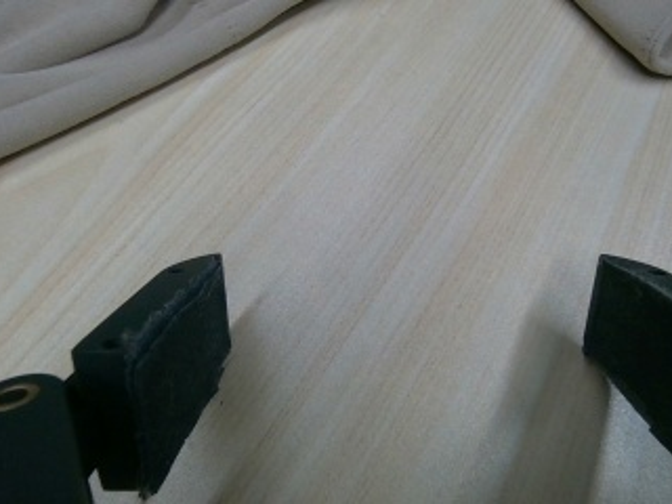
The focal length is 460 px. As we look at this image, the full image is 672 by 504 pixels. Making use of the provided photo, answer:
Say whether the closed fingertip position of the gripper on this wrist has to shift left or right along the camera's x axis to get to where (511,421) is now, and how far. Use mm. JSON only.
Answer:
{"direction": "right", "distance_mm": 21}

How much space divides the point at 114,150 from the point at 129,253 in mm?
36

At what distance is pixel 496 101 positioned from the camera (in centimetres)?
13.8

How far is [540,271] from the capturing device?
0.112 m

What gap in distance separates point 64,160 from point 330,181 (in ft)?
0.254

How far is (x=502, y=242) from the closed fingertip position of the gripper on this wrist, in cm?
2.8

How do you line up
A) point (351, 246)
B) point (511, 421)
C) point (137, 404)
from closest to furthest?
1. point (137, 404)
2. point (511, 421)
3. point (351, 246)

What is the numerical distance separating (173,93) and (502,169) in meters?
0.104

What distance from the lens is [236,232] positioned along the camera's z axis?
4.82 inches

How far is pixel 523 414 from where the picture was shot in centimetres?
9.7

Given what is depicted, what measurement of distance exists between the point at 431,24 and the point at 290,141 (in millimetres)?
69

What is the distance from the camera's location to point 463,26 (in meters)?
0.155

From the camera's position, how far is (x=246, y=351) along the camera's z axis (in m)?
0.108

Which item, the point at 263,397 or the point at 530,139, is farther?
the point at 530,139

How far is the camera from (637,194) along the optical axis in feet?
0.396

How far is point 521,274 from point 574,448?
0.041m

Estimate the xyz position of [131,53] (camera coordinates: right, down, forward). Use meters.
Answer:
(-0.065, -0.064, 0.150)

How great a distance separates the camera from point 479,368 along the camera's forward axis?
0.336 feet

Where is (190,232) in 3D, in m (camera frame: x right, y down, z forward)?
(-0.038, -0.005, 0.123)

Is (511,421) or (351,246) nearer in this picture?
(511,421)

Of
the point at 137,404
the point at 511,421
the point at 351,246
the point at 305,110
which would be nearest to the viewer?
the point at 137,404

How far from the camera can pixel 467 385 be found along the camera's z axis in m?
0.101

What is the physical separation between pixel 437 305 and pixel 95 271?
86 mm

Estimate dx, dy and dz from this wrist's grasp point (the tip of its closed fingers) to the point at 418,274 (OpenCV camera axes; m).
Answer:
(0.003, -0.002, 0.001)

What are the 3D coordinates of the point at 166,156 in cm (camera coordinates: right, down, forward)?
(-4.8, -2.8, 13.5)

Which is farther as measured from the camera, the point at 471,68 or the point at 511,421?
the point at 471,68

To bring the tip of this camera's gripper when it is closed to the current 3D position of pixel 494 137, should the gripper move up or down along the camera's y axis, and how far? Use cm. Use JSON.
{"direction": "up", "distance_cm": 4.2}
